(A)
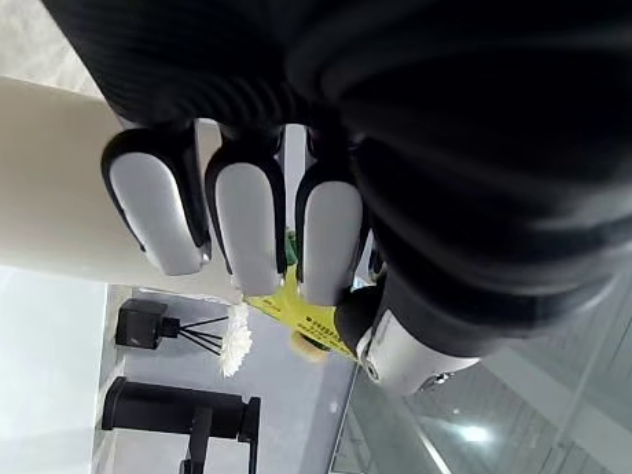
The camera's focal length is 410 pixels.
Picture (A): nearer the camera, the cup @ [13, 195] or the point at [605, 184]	point at [605, 184]
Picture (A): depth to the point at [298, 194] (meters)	0.096
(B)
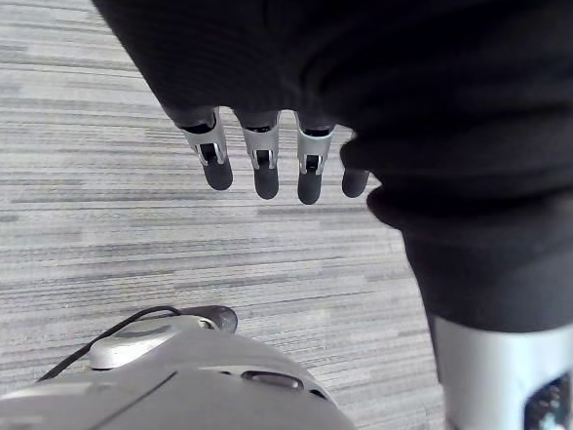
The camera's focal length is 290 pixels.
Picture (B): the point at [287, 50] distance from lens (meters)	0.068
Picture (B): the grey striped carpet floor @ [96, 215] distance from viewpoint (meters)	0.545
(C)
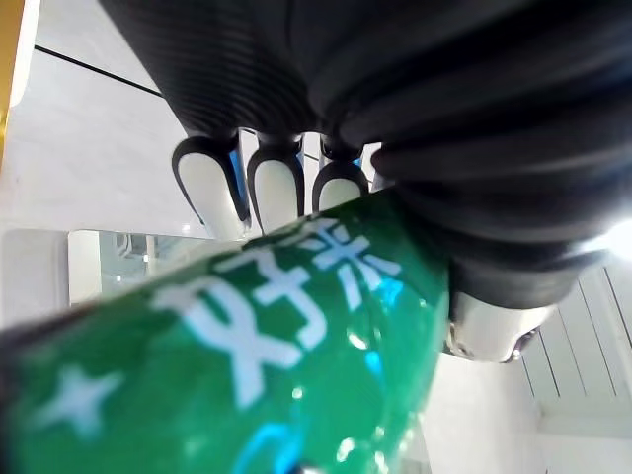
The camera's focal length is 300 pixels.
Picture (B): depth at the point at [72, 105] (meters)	0.589
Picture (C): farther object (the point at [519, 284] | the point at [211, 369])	point at [519, 284]
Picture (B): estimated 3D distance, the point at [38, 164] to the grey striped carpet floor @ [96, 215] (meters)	0.138
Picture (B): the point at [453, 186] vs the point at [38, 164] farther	point at [38, 164]
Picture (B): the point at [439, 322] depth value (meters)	0.074
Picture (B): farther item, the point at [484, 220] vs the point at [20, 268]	point at [20, 268]
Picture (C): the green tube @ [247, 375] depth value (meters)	0.046
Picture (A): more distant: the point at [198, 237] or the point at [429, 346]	point at [198, 237]
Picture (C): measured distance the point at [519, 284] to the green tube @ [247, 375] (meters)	0.060
